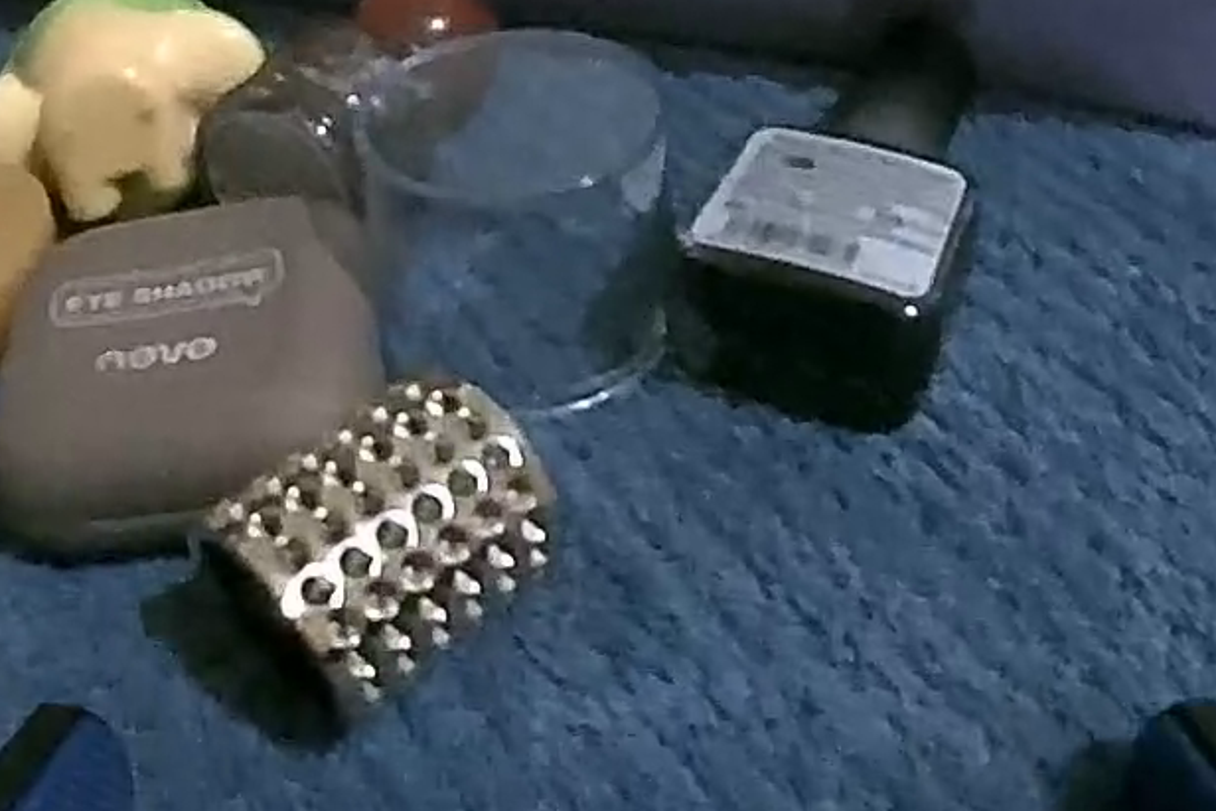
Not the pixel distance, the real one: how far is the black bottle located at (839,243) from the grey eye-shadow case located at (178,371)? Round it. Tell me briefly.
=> Looks like 3 inches.
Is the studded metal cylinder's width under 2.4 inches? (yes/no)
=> Yes
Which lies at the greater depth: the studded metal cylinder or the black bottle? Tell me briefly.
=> The black bottle, by depth.
